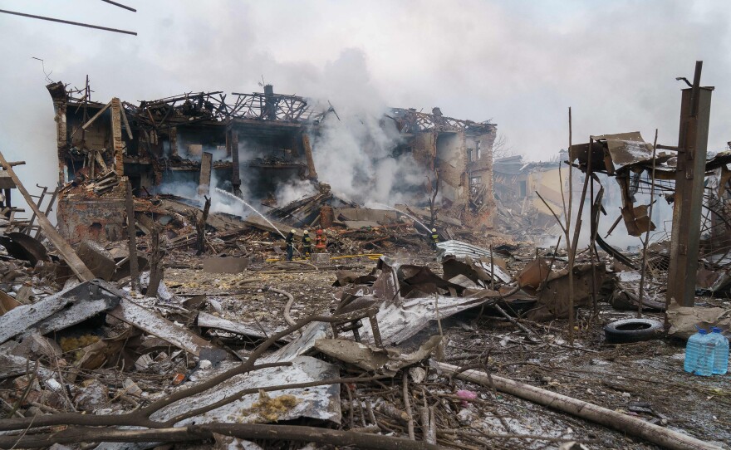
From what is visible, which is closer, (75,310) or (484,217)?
(75,310)

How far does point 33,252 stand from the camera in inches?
314

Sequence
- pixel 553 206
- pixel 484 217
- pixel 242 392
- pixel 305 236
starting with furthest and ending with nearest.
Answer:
1. pixel 553 206
2. pixel 484 217
3. pixel 305 236
4. pixel 242 392

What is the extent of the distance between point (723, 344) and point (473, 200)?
24.5m

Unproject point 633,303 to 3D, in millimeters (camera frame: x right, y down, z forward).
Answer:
(3733, 1094, 6418)

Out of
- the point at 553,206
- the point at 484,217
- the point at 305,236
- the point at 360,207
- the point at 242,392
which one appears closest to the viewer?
the point at 242,392

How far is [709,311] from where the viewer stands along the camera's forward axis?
475 cm

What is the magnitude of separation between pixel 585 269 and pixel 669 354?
1462mm

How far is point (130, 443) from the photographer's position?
2.30 metres

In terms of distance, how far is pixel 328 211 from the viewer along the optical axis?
68.1ft

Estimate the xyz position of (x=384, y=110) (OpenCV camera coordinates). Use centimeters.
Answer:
(107, -654, 2639)

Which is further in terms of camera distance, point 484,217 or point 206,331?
point 484,217

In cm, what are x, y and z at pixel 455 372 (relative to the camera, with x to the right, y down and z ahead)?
(68, 111, 348)

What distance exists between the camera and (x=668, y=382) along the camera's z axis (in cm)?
382

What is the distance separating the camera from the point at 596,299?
560cm

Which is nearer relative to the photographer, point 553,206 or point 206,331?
point 206,331

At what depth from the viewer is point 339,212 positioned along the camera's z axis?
21.0m

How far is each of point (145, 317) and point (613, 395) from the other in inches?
161

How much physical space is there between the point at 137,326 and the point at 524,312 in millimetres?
4431

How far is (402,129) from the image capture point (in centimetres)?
2716

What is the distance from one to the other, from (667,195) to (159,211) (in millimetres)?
16778

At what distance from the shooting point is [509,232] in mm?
29375

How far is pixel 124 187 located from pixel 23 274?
11.9 metres
